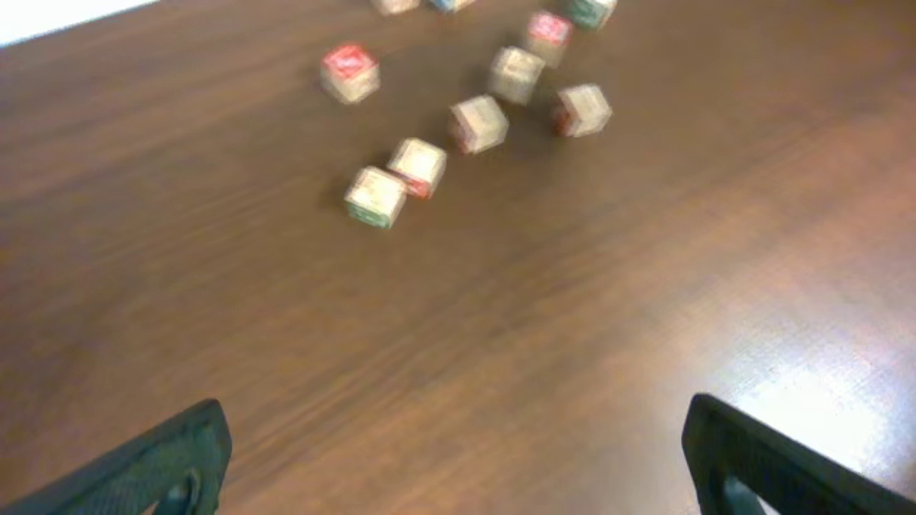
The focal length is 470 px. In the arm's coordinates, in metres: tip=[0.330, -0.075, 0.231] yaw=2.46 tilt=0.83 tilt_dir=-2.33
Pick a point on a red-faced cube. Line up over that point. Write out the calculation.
Red-faced cube: at (548, 27)
Going straight down, the gripper lands at: (427, 435)
Offset right in the picture ≈ 0.099 m
Offset up in the picture ≈ 0.344 m
Picture right, in the arm's axes = (cos(yaw), sin(yaw)) = (cos(2.46), sin(2.46)) = (-0.777, 0.630)
Picture up, in the arm's axes = (-sin(yaw), cos(yaw)) = (-0.630, -0.777)
Move = offset right · picture right + offset up · picture up = 0.099 · (-0.777, 0.630) + 0.344 · (-0.630, -0.777) = (-0.294, -0.205) m
Goal = tip + move = (0.330, -0.075) + (-0.294, -0.205) = (0.036, -0.280) m
Distance to move = √((-0.294)² + (-0.205)²) = 0.358 m
Lined up to begin with (within 0.02 m)? 0.358 ≥ 0.02, so no
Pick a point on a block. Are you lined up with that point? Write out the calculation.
Block: at (478, 119)
Going straight down, the gripper lands at: (427, 435)
Offset right in the picture ≈ 0.034 m
Offset up in the picture ≈ 0.239 m
Picture right, in the arm's axes = (cos(yaw), sin(yaw)) = (cos(2.46), sin(2.46)) = (-0.777, 0.630)
Picture up, in the arm's axes = (-sin(yaw), cos(yaw)) = (-0.630, -0.777)
Move = offset right · picture right + offset up · picture up = 0.034 · (-0.777, 0.630) + 0.239 · (-0.630, -0.777) = (-0.177, -0.164) m
Goal = tip + move = (0.330, -0.075) + (-0.177, -0.164) = (0.153, -0.239) m
Distance to move = √((-0.177)² + (-0.164)²) = 0.241 m
Lined up (within 0.02 m)? 0.241 ≥ 0.02, so no
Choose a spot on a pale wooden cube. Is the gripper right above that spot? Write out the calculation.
Pale wooden cube: at (418, 162)
Going straight down, the gripper lands at: (427, 435)
Offset right in the picture ≈ -0.013 m
Offset up in the picture ≈ 0.197 m
Picture right, in the arm's axes = (cos(yaw), sin(yaw)) = (cos(2.46), sin(2.46)) = (-0.777, 0.630)
Picture up, in the arm's axes = (-sin(yaw), cos(yaw)) = (-0.630, -0.777)
Move = offset right · picture right + offset up · picture up = -0.013 · (-0.777, 0.630) + 0.197 · (-0.630, -0.777) = (-0.114, -0.161) m
Goal = tip + move = (0.330, -0.075) + (-0.114, -0.161) = (0.216, -0.236) m
Distance to move = √((-0.114)² + (-0.161)²) = 0.197 m
Lined up (within 0.02 m)? 0.197 ≥ 0.02, so no
